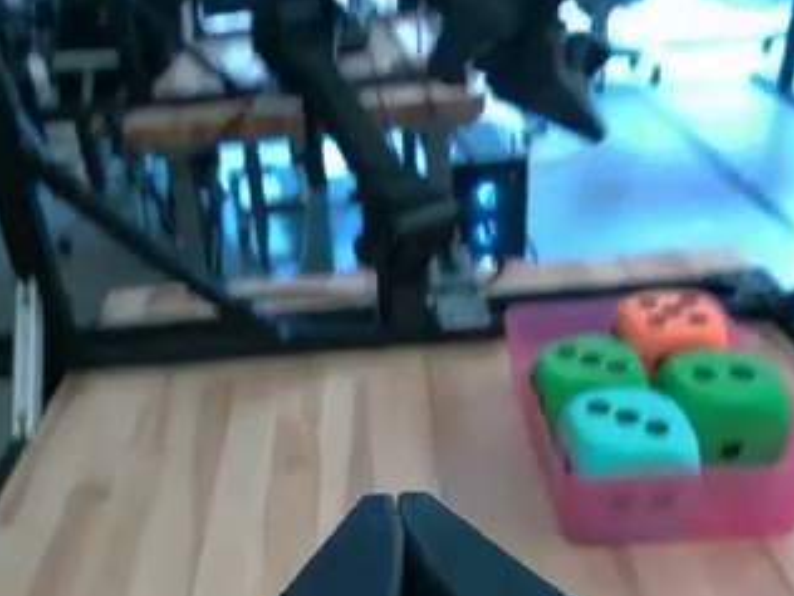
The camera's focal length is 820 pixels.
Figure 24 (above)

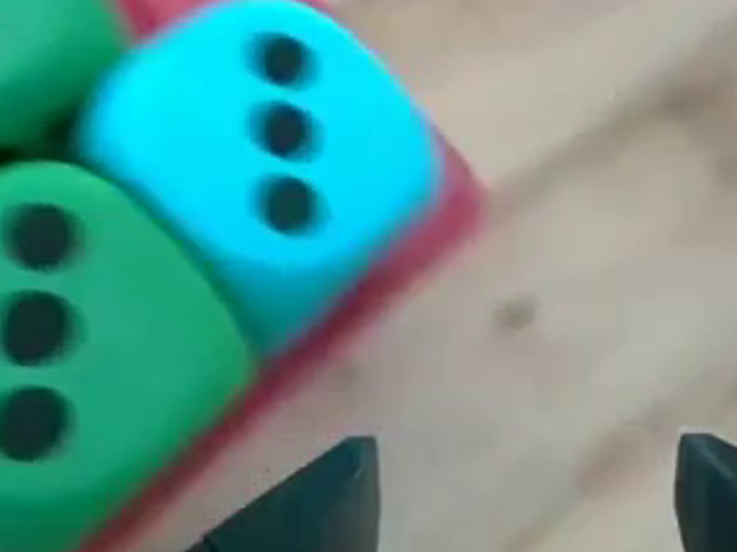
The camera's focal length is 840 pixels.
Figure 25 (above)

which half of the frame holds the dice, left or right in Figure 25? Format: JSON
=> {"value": "left"}
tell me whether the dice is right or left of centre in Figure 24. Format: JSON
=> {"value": "right"}
